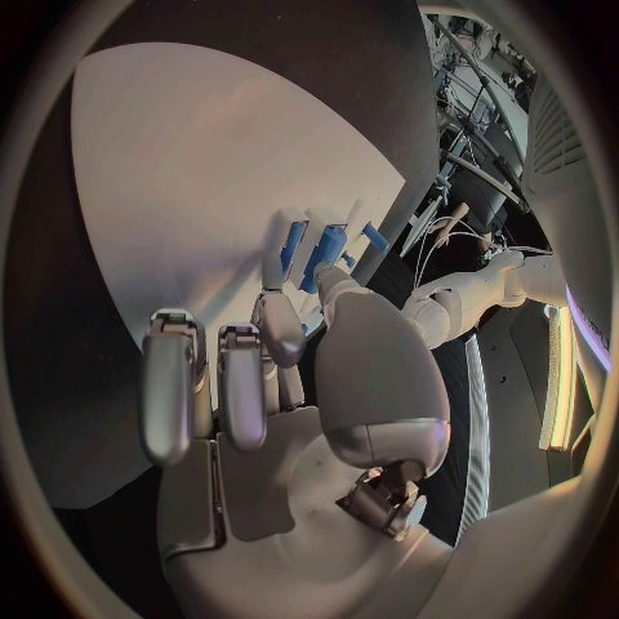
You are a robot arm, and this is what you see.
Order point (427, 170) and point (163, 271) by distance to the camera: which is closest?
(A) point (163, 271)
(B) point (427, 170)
A
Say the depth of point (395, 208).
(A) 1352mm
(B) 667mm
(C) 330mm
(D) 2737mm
C
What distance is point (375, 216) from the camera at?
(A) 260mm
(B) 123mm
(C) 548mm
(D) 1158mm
A
